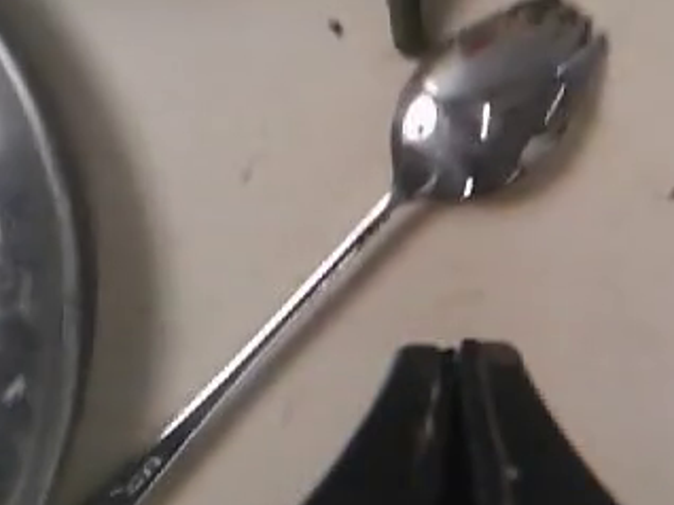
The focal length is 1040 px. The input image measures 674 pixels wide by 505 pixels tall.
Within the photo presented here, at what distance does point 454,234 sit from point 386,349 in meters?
0.03

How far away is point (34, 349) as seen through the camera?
0.29m

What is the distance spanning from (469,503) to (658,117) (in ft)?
0.62

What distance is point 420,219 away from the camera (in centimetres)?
27.4

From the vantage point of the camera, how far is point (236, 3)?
288 mm

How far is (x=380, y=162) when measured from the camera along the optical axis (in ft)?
0.91

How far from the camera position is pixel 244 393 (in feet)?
0.94

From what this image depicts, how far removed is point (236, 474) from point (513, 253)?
0.09 m

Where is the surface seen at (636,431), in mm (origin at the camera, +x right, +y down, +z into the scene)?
(74, 44, 259)

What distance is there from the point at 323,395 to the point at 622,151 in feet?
0.33

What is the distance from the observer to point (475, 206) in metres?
0.27

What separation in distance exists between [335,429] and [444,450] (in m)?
0.19

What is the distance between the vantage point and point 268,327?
0.922 feet

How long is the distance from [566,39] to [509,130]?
2.9 cm

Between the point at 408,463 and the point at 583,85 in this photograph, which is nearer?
the point at 408,463

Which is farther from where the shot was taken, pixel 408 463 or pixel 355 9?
pixel 355 9

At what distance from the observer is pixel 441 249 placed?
272 mm

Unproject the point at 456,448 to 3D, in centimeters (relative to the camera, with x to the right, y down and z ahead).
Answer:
(1.1, 1.7, 9.4)

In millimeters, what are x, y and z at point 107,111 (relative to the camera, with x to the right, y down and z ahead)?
(-63, -39, 295)

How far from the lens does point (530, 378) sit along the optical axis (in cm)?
26.5

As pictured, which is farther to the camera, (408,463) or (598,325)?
(598,325)
